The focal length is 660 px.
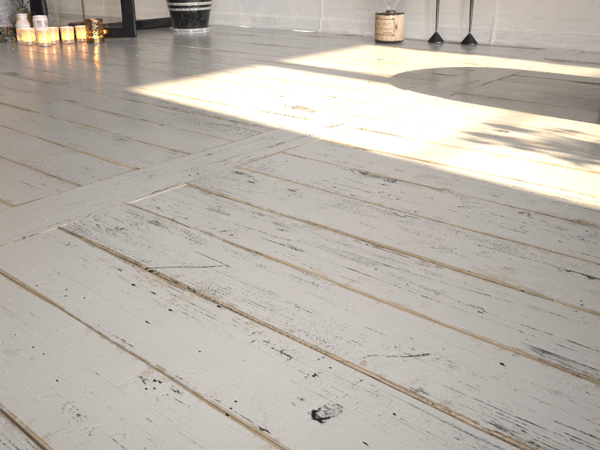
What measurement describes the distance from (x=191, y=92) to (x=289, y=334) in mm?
1678

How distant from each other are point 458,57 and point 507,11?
0.61 m

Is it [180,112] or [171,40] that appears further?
[171,40]

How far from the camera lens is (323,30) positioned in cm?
422

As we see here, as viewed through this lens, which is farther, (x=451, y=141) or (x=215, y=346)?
(x=451, y=141)

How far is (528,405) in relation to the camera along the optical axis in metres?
0.75

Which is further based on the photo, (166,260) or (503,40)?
(503,40)

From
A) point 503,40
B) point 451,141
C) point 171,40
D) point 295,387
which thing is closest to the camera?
point 295,387

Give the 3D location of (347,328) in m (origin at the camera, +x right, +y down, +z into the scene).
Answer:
(0.06, 0.14, 0.90)

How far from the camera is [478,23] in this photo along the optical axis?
3.58m

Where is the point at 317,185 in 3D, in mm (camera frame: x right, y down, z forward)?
(38, -85, 1427)

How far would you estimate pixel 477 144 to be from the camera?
171cm

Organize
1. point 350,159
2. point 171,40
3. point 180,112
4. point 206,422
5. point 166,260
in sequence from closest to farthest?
point 206,422 → point 166,260 → point 350,159 → point 180,112 → point 171,40

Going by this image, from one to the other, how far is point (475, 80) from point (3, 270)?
78.8 inches

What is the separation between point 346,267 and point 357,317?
15 centimetres

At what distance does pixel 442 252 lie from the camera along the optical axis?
3.66 ft

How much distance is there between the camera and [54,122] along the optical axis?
6.50ft

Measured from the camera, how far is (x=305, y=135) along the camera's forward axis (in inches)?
70.9

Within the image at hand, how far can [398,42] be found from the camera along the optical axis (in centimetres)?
363

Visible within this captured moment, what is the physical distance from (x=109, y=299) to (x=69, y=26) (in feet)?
11.1

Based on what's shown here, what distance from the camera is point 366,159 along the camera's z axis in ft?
5.24

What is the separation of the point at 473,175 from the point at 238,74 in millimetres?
1530

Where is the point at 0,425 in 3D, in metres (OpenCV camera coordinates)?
(-0.32, 0.21, 0.72)
